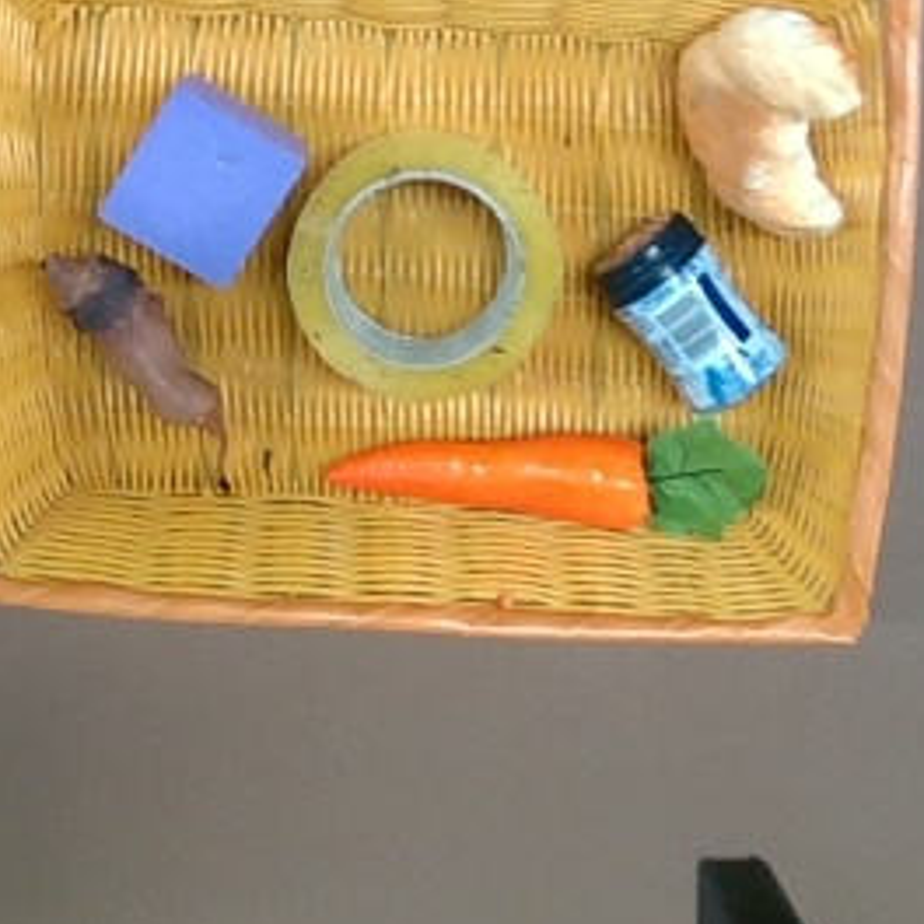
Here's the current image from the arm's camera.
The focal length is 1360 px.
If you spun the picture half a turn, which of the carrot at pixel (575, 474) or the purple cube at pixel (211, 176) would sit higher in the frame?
the carrot
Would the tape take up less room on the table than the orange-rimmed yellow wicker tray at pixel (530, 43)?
yes
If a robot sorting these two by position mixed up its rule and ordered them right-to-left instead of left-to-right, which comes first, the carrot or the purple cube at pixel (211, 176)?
the carrot
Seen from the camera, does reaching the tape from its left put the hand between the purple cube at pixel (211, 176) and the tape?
yes
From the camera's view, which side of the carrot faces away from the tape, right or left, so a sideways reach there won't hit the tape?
right
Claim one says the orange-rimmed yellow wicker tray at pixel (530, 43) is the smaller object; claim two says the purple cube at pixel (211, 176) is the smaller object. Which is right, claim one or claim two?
claim two
